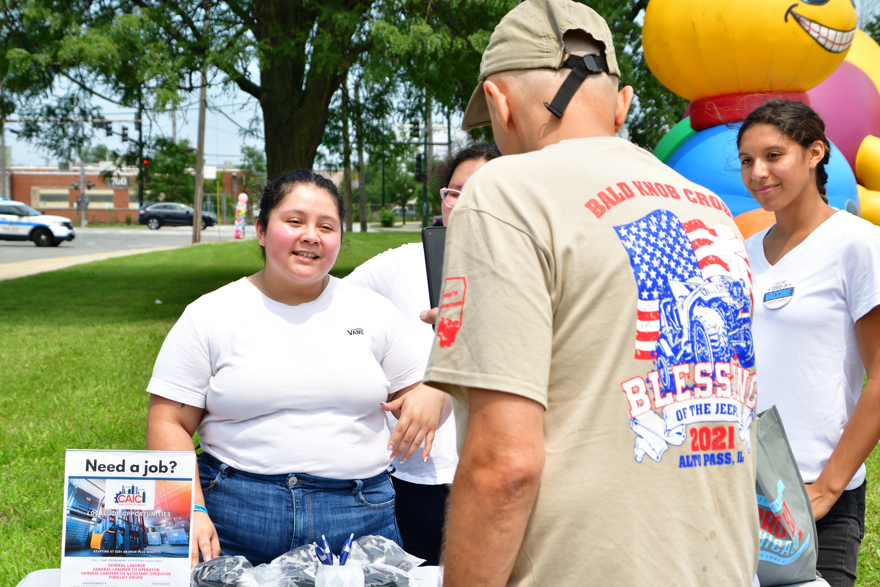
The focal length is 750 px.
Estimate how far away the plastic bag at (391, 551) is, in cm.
215.4
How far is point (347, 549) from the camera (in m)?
1.99
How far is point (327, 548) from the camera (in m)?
2.01
